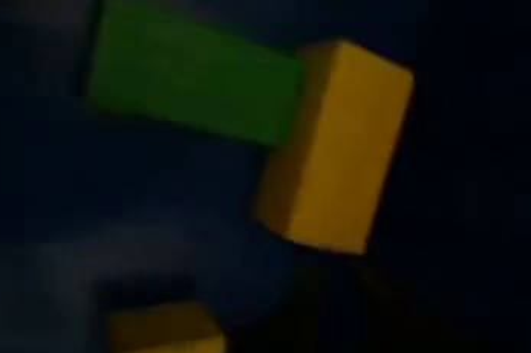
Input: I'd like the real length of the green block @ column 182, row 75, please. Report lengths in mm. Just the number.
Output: 56
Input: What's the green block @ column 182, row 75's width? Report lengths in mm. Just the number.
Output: 26
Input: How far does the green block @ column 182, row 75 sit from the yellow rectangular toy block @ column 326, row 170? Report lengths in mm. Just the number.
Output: 47
